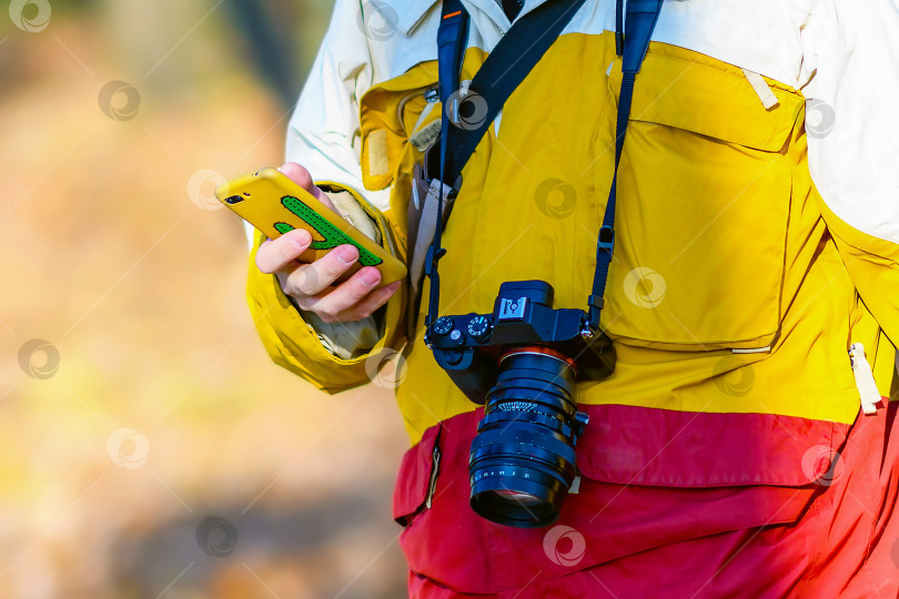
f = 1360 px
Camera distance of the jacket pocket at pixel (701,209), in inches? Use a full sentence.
Measured from the camera, the jacket pocket at pixel (701,209) is 35.6in away.
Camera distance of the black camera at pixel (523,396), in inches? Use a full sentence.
Measured from the camera, the black camera at pixel (523,396) is 34.9in away.
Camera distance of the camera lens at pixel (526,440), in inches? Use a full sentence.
Measured from the camera, the camera lens at pixel (526,440) is 33.9in away.
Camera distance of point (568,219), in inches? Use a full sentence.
Measured from the camera, point (568,219) is 36.7in away.
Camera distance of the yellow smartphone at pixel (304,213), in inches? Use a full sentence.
Measured from the camera, the yellow smartphone at pixel (304,213) is 37.7in away.
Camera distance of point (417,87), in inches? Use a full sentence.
Measured from the camera, point (417,87) is 42.1in away.
